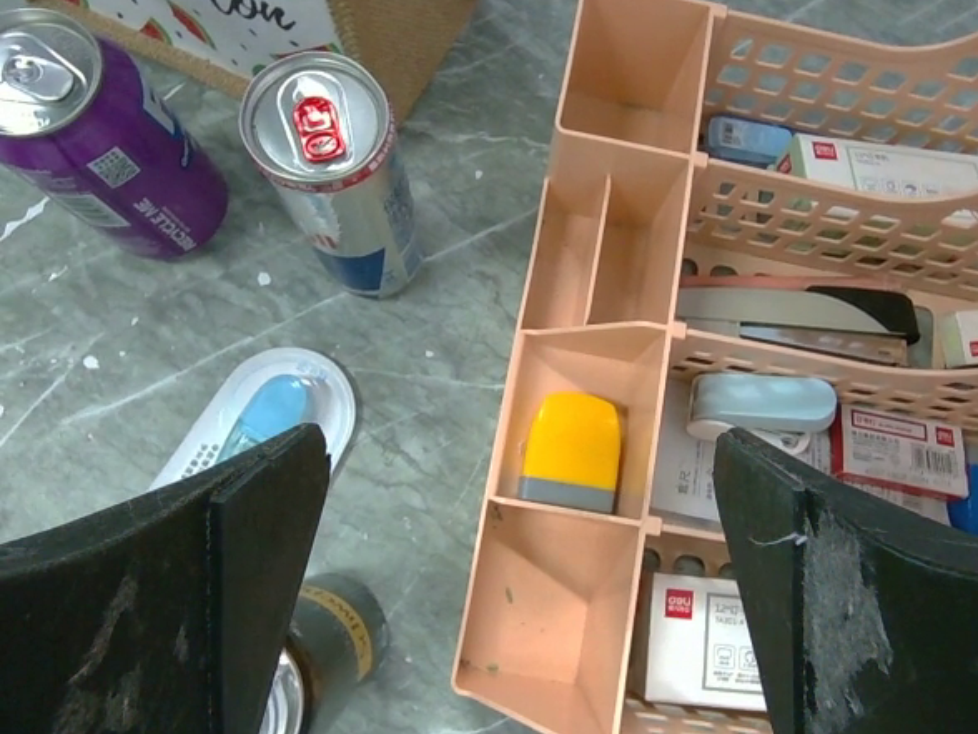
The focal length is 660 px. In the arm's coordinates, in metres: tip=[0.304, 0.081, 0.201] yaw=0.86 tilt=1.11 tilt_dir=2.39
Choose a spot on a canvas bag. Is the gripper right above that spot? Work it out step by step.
Canvas bag: at (212, 22)
Spot straight below the gripper: (509, 472)
Offset right in the image ~ -0.151 m
Offset up in the image ~ 0.217 m
Image right, in the arm's axes = (cos(yaw), sin(yaw)) = (cos(0.86), sin(0.86)) = (0.652, 0.758)
Image up, in the arm's axes = (-sin(yaw), cos(yaw)) = (-0.758, 0.652)
Move = offset right * image right + offset up * image up = -0.151 * (0.652, 0.758) + 0.217 * (-0.758, 0.652) = (-0.263, 0.027) m
Goal = tip + move = (0.304, 0.081) + (-0.263, 0.027) = (0.041, 0.108) m
Distance to move = sqrt((-0.263)**2 + 0.027**2) = 0.264 m
Lined up (within 0.02 m)? 0.264 >= 0.02, so no
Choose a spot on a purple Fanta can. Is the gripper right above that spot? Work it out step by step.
Purple Fanta can: at (87, 132)
Spot straight below the gripper: (509, 472)
Offset right in the image ~ -0.164 m
Offset up in the image ~ 0.121 m
Image right, in the arm's axes = (cos(yaw), sin(yaw)) = (cos(0.86), sin(0.86)) = (0.652, 0.758)
Image up, in the arm's axes = (-sin(yaw), cos(yaw)) = (-0.758, 0.652)
Move = offset right * image right + offset up * image up = -0.164 * (0.652, 0.758) + 0.121 * (-0.758, 0.652) = (-0.199, -0.045) m
Goal = tip + move = (0.304, 0.081) + (-0.199, -0.045) = (0.105, 0.036) m
Distance to move = sqrt((-0.199)**2 + (-0.045)**2) = 0.204 m
Lined up (within 0.02 m)? 0.204 >= 0.02, so no
